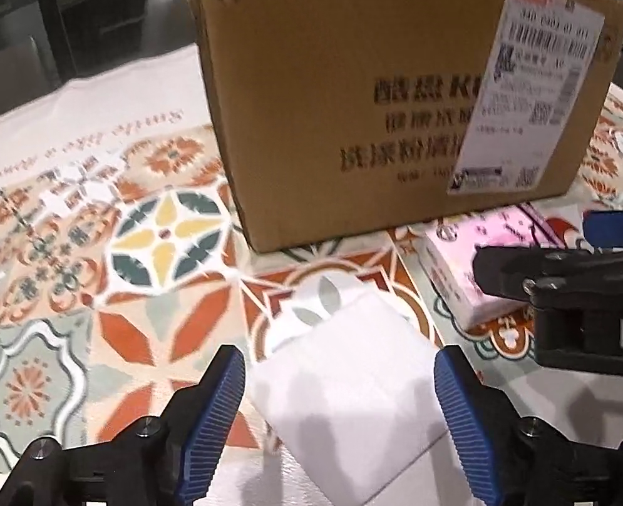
(1) Using depth, how far is the spot at (321, 364) from the spot at (363, 171)? In metres, please. Tell me briefly.
Solution: 0.09 meters or so.
(2) Using depth, how far is the spot at (115, 348) from the spot at (178, 39)? In metres, please. Tell me briefly.
Solution: 0.55 meters or so.
(3) Using depth, how far is the spot at (268, 299) from the spot at (262, 81)? In metres, please. Tell me briefly.
Solution: 0.11 meters or so.
(4) Which is closest to the camera between the spot at (363, 171) and the spot at (178, 39)? Tell me briefly.
Solution: The spot at (363, 171), by the look of it.
(5) 0.3 meters — is the spot at (268, 299) closer than that to the camera? (yes/no)
Solution: yes
(6) Camera-to-spot at (575, 22) range? In metres, please. Answer in a sentence.
Solution: It's roughly 0.13 meters from the lens.
